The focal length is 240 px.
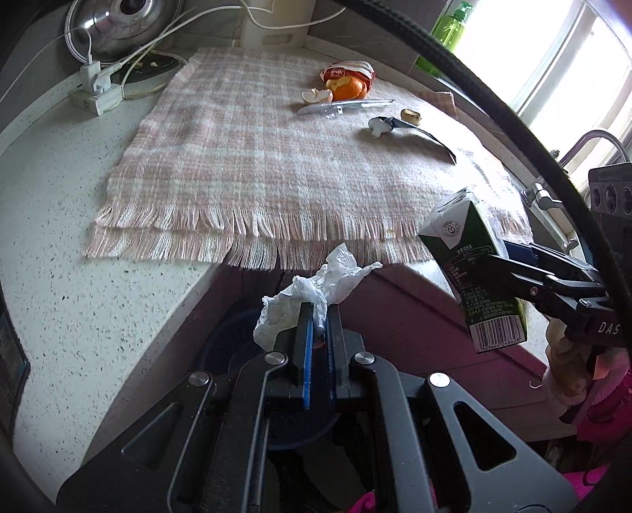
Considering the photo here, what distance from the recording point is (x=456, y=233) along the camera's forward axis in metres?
0.121

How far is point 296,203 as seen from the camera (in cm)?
21.1

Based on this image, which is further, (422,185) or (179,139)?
(422,185)

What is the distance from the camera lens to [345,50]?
0.521 metres

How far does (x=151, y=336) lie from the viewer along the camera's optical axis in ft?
0.419

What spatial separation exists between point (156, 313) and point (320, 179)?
18.2 centimetres

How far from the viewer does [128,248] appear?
0.148 m

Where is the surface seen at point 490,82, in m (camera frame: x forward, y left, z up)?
(0.493, -0.562, 0.542)

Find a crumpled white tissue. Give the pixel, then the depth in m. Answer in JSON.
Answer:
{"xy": [316, 286], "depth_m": 0.120}

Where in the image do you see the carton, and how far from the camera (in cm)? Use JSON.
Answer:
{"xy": [474, 268], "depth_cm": 12.1}

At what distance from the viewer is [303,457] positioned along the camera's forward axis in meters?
0.651

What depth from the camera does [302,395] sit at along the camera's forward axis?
6.6cm

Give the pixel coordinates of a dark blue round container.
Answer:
[227,343]

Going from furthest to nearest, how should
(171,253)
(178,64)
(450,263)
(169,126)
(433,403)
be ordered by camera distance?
(178,64) > (169,126) > (171,253) > (450,263) > (433,403)

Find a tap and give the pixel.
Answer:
[578,145]

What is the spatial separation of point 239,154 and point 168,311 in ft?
0.522

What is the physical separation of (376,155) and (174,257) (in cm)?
24.7

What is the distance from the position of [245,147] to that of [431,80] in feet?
1.963

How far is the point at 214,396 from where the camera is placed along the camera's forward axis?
6.0 cm

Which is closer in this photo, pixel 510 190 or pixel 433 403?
pixel 433 403

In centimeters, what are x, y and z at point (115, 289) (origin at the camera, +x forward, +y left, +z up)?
(13.2, 14.7, -2.9)
